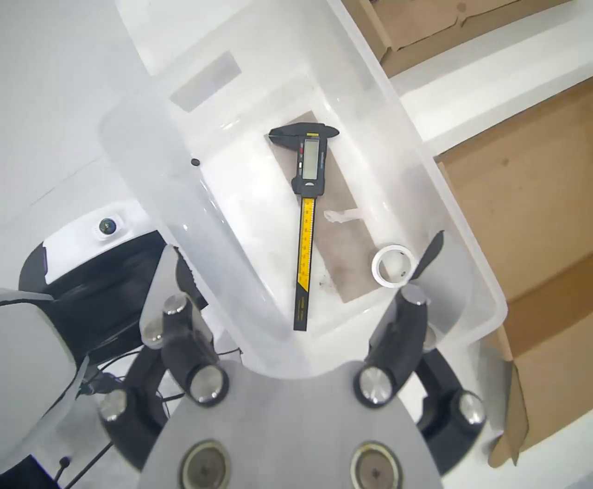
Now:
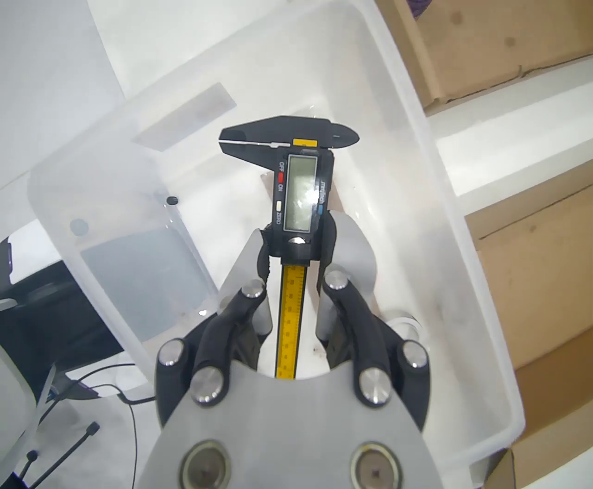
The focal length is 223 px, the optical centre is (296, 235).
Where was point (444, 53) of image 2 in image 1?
[403, 23]
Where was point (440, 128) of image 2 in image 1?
[407, 83]
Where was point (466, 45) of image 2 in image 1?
[421, 14]
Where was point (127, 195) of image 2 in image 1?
[161, 154]
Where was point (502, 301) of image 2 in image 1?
[486, 229]
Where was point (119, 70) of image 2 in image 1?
[148, 65]
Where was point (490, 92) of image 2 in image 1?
[447, 49]
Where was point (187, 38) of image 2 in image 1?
[199, 35]
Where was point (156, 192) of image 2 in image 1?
[182, 157]
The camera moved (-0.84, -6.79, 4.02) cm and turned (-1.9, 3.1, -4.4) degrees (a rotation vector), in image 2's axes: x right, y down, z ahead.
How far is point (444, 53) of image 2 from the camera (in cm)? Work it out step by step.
Match in image 1: (403, 23)
Lens distortion: too large to triangulate
Depth by eye ~ 18.0 cm
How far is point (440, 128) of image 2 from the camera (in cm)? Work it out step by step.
Match in image 1: (407, 83)
Lens distortion: too large to triangulate
Depth by eye ~ 19.3 cm
